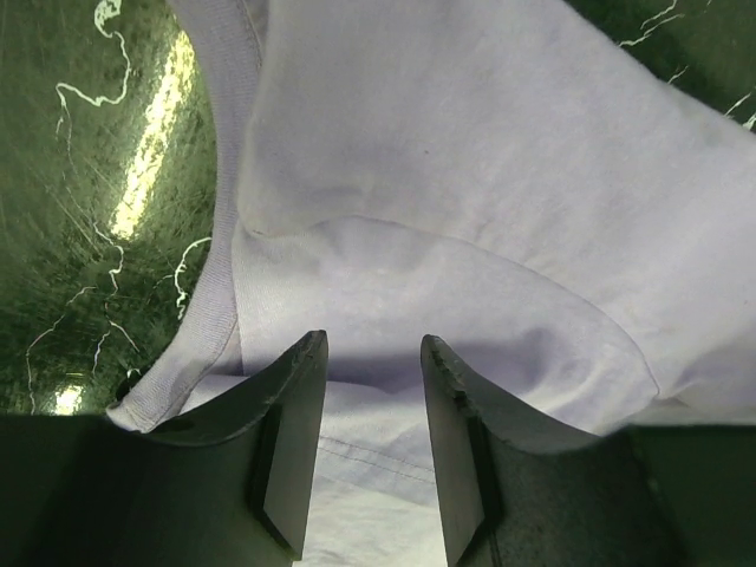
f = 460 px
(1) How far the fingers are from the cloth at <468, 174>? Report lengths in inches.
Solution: The cloth at <468, 174> is 2.7 in away.
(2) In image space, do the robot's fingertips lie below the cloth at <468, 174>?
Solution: Yes.
